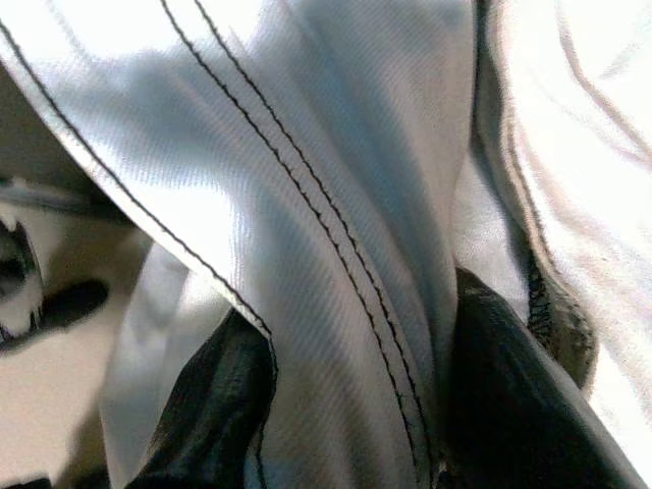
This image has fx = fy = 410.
Compute the depth of the spot at pixel (146,150) in camera coordinates.
=> ~62 mm
I need to know if the spot at pixel (350,34) is closer than 100 mm to the camera.
=> yes
Depth of the spot at pixel (189,149) from the viewer?
=> ~61 mm
What's the distance from my viewpoint to the spot at pixel (609,341)?
=> ~89 mm
